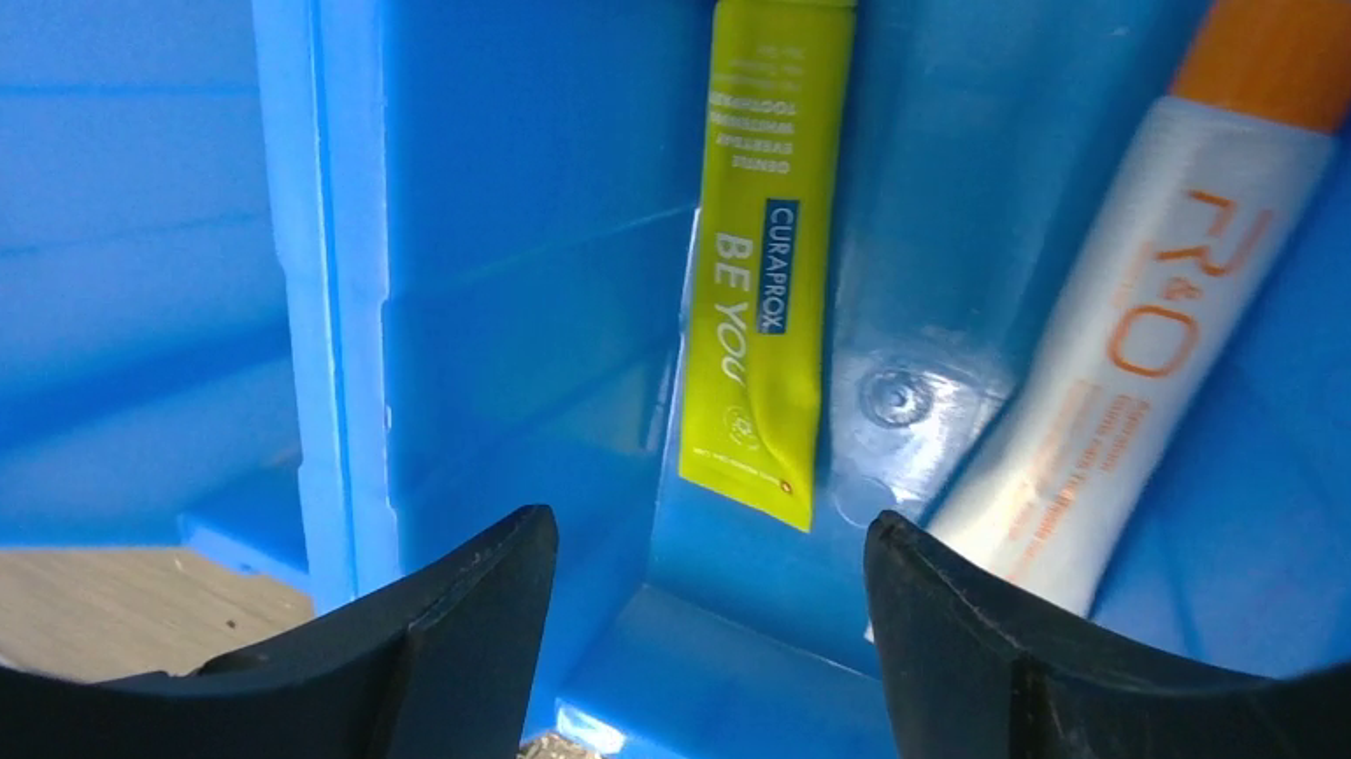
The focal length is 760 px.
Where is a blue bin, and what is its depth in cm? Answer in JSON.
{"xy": [495, 298], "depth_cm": 13.1}
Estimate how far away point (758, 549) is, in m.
0.23
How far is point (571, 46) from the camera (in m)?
0.13
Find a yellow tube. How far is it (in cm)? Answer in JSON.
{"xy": [765, 281], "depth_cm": 17.5}
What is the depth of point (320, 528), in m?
0.13
